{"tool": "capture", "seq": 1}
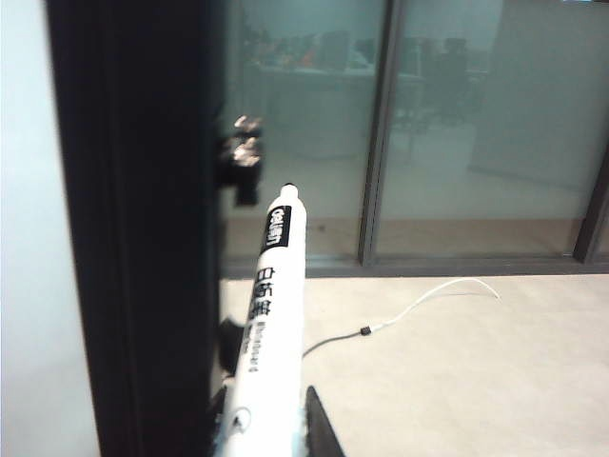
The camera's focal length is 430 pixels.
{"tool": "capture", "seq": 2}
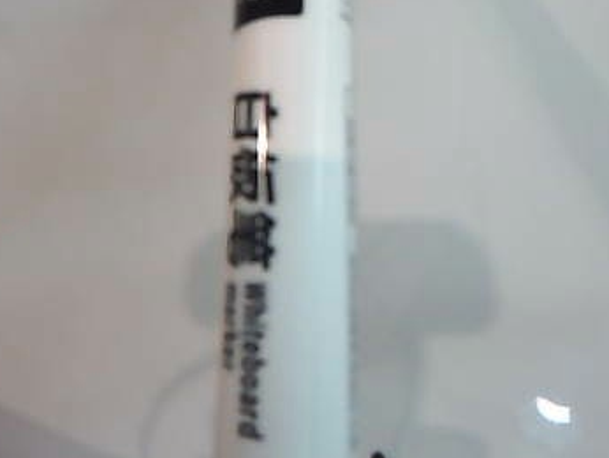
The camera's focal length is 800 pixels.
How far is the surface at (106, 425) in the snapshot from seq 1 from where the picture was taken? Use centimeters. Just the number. 13
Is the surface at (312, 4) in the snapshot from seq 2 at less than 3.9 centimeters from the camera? No
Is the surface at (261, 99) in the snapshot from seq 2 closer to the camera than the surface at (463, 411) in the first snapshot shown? Yes
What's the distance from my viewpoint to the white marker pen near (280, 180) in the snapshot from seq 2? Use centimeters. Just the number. 9
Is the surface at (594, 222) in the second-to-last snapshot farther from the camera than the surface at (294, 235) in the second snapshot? Yes
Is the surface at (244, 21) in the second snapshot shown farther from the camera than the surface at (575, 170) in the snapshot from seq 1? No
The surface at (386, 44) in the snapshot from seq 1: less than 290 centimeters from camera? Yes
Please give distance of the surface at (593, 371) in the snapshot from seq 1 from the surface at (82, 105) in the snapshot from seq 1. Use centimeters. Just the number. 173
